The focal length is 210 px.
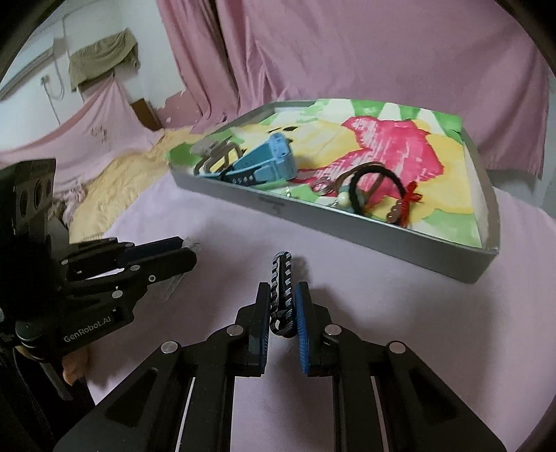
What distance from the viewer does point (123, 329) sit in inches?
5.38

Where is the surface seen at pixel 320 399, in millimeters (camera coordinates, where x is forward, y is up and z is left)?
(89, -89, -22)

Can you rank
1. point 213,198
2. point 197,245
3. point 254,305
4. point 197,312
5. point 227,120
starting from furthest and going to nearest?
1. point 227,120
2. point 213,198
3. point 197,245
4. point 197,312
5. point 254,305

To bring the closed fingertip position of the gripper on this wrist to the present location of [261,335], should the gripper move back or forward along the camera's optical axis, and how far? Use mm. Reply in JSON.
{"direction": "back", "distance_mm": 52}

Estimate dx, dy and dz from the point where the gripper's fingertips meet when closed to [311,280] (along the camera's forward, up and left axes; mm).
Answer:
(10, 6, -20)

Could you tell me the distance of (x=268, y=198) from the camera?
16.0 cm

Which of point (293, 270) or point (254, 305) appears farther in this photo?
point (293, 270)

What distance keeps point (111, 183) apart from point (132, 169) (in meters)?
0.22

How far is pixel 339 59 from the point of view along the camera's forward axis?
63.1 centimetres

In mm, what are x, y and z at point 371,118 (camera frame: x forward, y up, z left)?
(264, 173, -137)

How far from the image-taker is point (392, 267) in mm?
129

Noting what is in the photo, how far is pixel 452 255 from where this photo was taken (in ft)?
0.32

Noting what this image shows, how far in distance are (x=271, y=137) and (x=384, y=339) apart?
0.20 metres

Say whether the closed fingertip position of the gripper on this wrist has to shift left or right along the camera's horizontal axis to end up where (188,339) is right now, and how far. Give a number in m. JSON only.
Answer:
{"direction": "left", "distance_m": 0.064}

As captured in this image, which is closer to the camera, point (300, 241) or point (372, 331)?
point (372, 331)

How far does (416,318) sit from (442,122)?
277 millimetres

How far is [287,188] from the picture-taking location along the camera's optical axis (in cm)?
20.6

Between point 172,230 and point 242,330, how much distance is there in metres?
0.17

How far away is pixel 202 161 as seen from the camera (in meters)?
0.22

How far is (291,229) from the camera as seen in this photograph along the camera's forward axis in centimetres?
17.0

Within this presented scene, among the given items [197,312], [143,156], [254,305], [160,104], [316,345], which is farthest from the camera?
[160,104]

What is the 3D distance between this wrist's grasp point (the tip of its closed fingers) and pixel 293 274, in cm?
2.0

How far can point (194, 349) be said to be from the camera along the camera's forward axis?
69 millimetres

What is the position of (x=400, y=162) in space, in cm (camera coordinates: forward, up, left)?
(20.4, 8.1, -13.7)

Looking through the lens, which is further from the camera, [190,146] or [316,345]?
[190,146]

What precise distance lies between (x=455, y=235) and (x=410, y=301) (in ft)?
0.23

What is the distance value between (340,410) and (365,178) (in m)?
0.20
